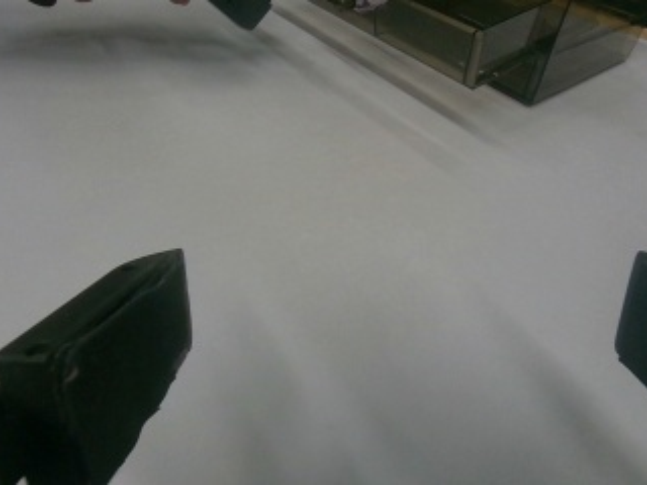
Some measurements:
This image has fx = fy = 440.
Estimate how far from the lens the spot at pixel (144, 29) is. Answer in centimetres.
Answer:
34.1 cm
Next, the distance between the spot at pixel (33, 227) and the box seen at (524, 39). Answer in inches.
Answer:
10.4 in
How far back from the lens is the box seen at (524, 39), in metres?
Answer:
0.238 m
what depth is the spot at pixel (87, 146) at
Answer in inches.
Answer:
9.5 in
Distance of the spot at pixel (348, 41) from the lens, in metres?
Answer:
0.334 m
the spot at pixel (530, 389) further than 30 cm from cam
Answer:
no
